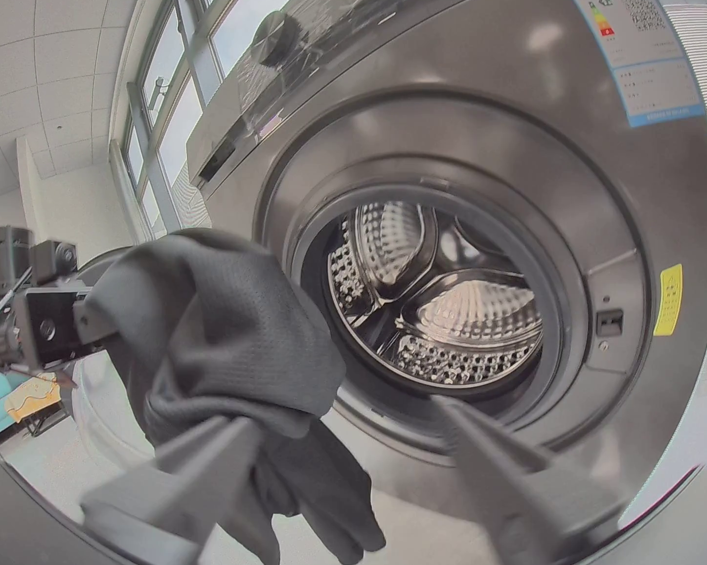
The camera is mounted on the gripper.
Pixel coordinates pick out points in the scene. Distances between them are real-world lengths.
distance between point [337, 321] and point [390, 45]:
36 cm.
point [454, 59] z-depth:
13 cm.
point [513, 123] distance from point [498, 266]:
37 cm.
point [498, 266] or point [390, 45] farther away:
Point [498, 266].
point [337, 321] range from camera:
40 cm.
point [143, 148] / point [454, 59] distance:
293 cm.
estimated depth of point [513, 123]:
13 cm.
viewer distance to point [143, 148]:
180 cm.
